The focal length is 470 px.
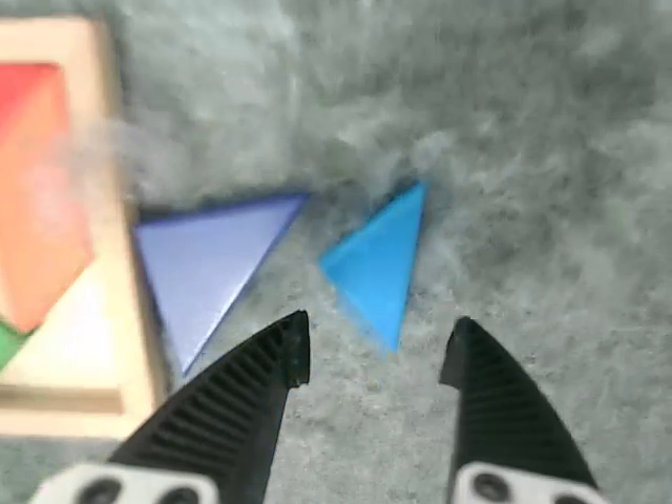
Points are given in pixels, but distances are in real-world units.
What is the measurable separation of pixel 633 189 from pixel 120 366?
0.502ft

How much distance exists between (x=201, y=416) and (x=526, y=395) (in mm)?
65

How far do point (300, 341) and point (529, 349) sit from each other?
71 mm

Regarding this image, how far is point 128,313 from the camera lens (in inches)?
5.36

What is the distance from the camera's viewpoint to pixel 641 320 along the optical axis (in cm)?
13.6

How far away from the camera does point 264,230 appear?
4.99 inches

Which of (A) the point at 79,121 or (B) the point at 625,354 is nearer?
(A) the point at 79,121

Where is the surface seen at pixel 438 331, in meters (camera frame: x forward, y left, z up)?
(0.142, -0.028, -0.024)

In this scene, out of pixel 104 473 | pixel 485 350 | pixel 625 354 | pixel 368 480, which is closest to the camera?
pixel 104 473

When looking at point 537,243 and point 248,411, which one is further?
point 537,243

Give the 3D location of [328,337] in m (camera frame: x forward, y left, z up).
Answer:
(0.146, 0.006, -0.026)

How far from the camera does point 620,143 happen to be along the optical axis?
12.0cm

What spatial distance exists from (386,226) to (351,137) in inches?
0.99

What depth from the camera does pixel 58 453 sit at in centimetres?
17.0

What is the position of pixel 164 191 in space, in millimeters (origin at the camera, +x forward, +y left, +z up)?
(132, 51, 17)

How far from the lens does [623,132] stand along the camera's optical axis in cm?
11.9

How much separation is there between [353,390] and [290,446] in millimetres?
32

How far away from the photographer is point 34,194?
124mm

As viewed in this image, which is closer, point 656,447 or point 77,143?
point 77,143

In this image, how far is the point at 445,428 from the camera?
0.155m

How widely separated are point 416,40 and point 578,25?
0.038 m

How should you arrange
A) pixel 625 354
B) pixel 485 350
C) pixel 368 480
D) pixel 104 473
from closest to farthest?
1. pixel 104 473
2. pixel 485 350
3. pixel 625 354
4. pixel 368 480

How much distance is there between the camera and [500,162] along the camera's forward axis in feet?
0.406
